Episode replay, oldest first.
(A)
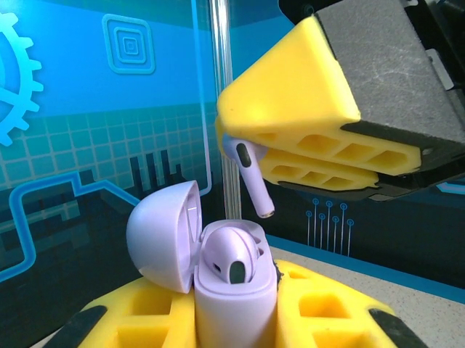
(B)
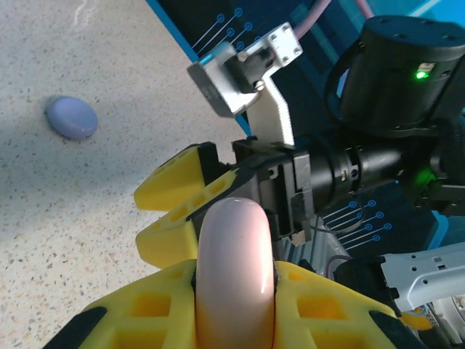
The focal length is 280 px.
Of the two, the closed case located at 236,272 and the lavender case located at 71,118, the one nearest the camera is the closed case.
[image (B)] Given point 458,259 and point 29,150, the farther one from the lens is point 458,259.
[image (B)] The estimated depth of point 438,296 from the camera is 13.7 inches.
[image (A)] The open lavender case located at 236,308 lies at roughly 2.6 inches from the camera.
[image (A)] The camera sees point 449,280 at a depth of 23.5 inches.
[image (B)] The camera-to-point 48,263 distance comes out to 9.0 inches.
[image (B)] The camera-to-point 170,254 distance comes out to 5.3 inches.
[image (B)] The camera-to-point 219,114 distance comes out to 7.5 inches.
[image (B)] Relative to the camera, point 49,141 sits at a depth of 11.1 inches.
